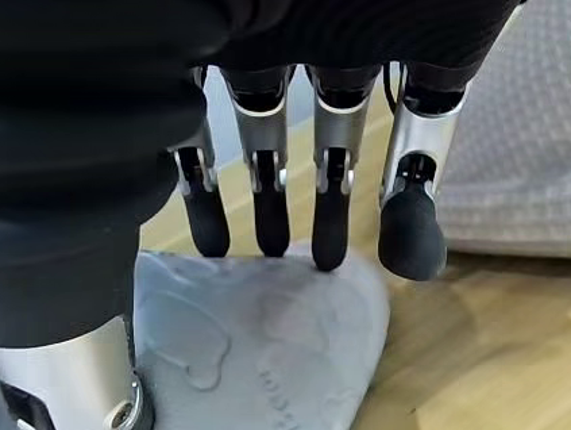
Quick one: depth of the spot at (x=65, y=391)? Use cm.

7.4 centimeters, roughly.

Which is nearer in depth, the spot at (x=478, y=223) or the spot at (x=231, y=326)?

The spot at (x=231, y=326), I think.

Check which of the spot at (x=336, y=191) and the spot at (x=493, y=230) is farther from the camera.

The spot at (x=493, y=230).

What's the depth of the spot at (x=308, y=285) in this frame? Use cm.

Its depth is about 14.4 centimeters.

